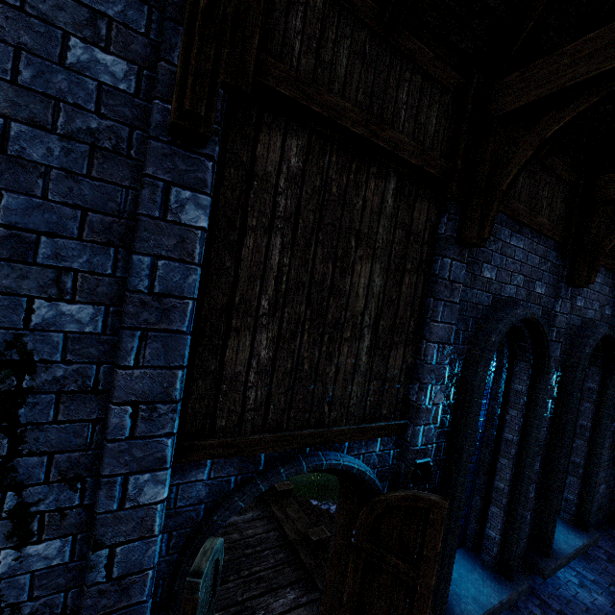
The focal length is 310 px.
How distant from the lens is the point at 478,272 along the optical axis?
3.91 m

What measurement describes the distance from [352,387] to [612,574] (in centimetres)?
767

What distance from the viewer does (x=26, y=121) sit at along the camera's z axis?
1.68 meters

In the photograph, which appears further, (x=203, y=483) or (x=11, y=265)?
(x=203, y=483)

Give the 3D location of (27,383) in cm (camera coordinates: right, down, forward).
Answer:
(-164, 45, 179)

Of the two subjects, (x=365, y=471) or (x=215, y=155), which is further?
(x=365, y=471)

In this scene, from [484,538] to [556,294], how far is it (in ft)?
13.5

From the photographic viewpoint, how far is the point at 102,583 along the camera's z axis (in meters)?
2.04

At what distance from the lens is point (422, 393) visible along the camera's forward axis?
350 centimetres

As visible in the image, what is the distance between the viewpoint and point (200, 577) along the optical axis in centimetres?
183

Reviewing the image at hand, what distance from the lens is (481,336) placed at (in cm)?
391

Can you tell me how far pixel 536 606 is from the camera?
16.6 feet

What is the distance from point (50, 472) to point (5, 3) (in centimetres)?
261

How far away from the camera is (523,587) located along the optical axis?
468 centimetres

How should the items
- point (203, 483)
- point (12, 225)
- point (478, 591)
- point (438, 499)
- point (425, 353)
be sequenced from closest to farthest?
point (12, 225), point (203, 483), point (438, 499), point (425, 353), point (478, 591)

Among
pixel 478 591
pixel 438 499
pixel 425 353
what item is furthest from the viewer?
pixel 478 591

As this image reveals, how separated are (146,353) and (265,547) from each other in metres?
5.15

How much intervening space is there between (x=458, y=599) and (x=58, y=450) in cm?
535

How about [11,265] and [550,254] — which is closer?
[11,265]

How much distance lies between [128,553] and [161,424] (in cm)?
90

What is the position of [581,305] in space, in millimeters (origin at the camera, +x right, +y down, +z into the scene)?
(5008, -44, 5613)

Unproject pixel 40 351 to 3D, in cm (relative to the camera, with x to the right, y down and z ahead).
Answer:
(-157, 26, 181)

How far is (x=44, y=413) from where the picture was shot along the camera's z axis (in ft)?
6.07
